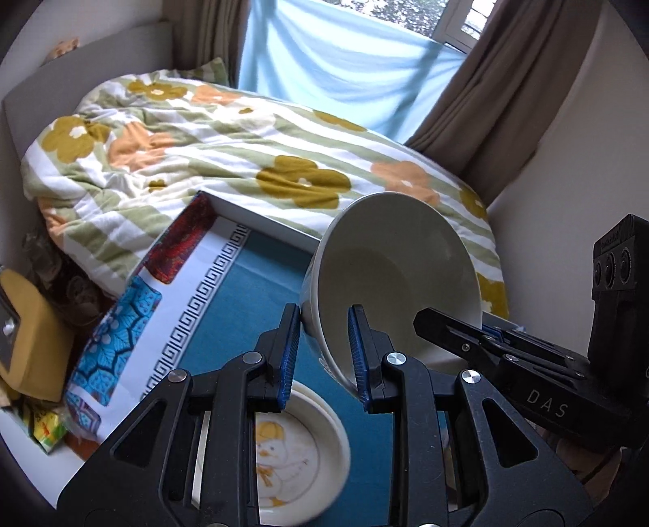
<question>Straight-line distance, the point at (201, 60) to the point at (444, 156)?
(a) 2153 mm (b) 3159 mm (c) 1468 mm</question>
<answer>(c) 1468 mm</answer>
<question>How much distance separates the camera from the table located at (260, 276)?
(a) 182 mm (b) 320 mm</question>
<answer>(b) 320 mm</answer>
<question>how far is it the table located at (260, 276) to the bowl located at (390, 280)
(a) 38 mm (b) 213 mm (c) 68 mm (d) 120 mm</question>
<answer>(b) 213 mm</answer>
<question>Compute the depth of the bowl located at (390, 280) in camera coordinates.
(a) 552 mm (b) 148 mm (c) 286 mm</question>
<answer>(b) 148 mm</answer>
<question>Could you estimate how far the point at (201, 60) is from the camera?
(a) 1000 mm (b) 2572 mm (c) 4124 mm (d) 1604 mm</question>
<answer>(a) 1000 mm</answer>
